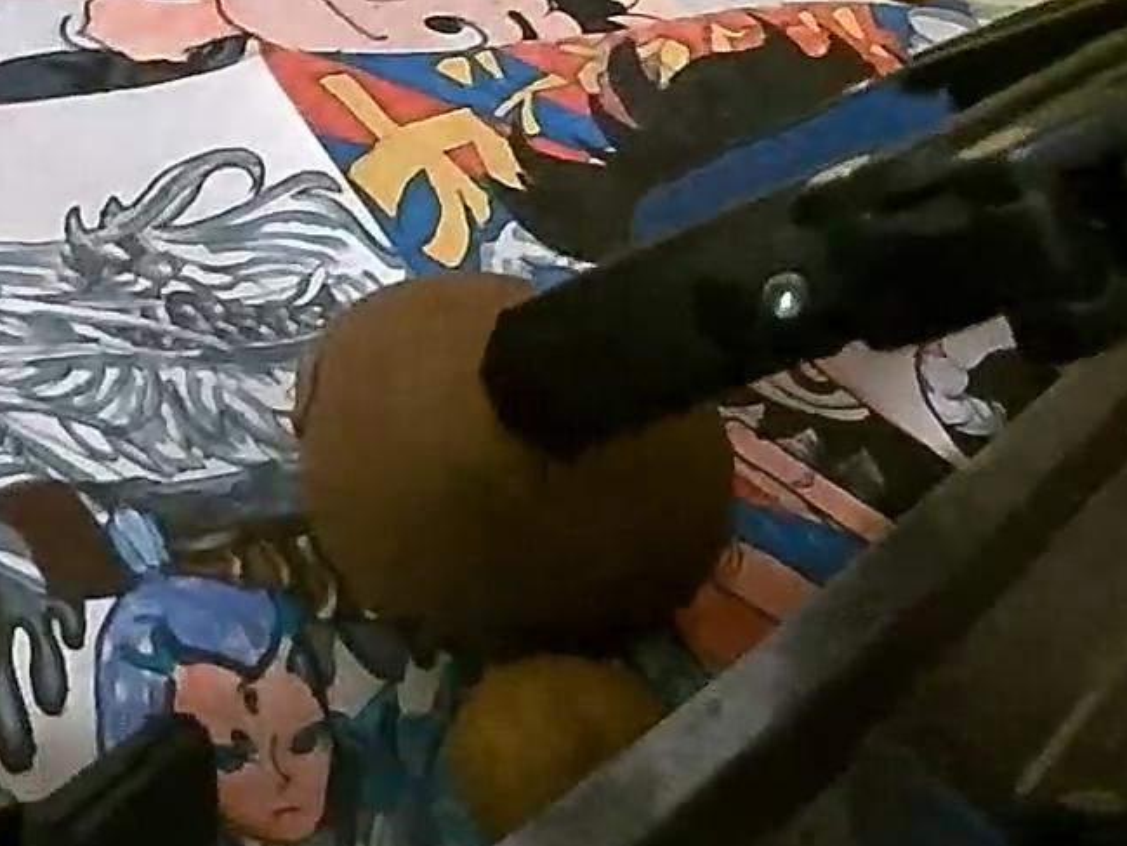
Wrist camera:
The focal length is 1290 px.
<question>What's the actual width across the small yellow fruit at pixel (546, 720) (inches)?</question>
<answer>1.1</answer>
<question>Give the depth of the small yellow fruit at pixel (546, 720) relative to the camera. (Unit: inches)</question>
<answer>6.4</answer>
